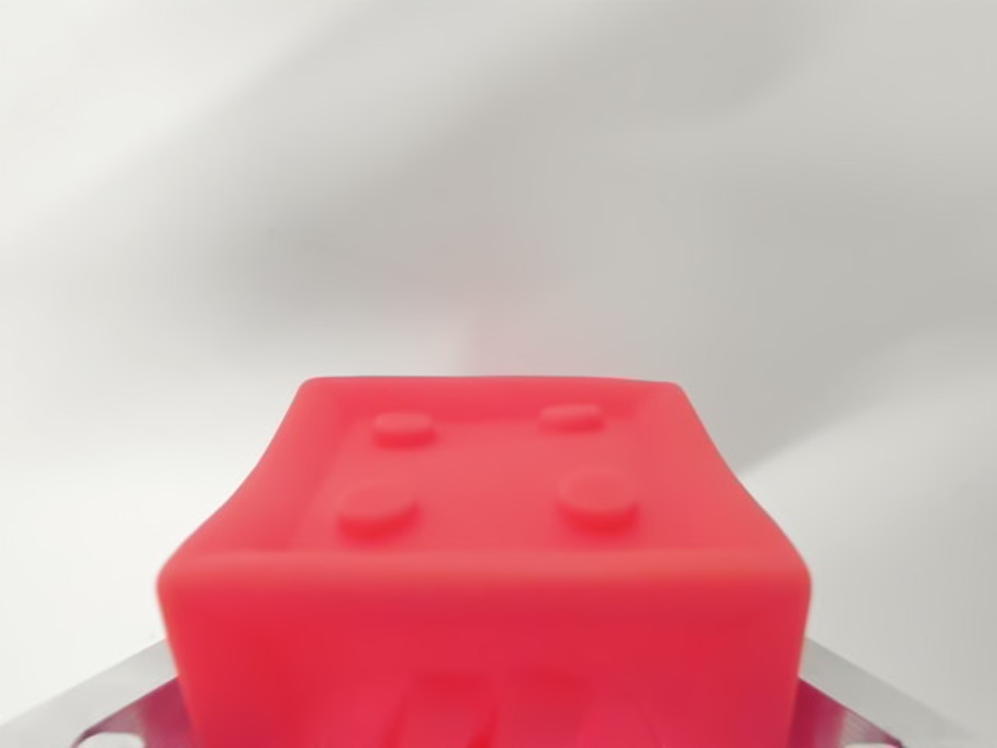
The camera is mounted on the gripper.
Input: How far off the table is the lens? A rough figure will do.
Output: 6 inches
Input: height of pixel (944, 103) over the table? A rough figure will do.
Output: 0 inches
